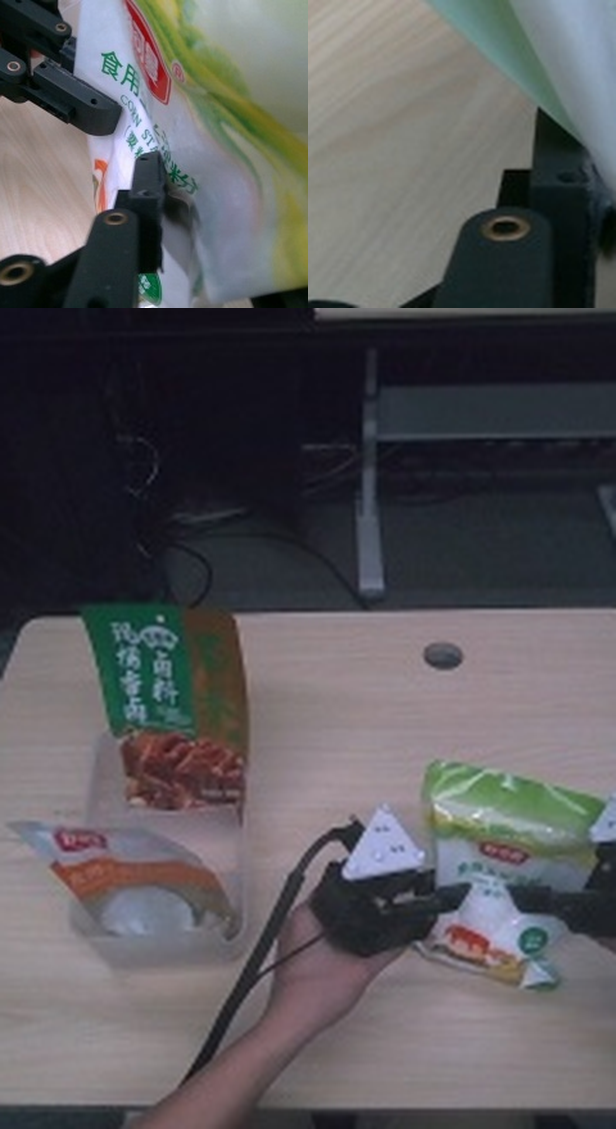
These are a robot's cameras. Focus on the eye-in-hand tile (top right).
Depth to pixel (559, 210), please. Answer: Its depth is about 7.7 centimetres.
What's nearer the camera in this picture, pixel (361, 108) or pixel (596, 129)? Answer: Closer: pixel (596, 129)
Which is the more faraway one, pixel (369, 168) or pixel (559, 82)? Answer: Pixel (369, 168) is deeper.
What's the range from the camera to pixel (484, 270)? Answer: 6.6 centimetres, roughly.
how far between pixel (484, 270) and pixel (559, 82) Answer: roughly 3.1 centimetres
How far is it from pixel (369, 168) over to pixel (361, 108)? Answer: I get 2.8 centimetres.
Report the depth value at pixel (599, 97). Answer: Estimated at 8.4 centimetres.
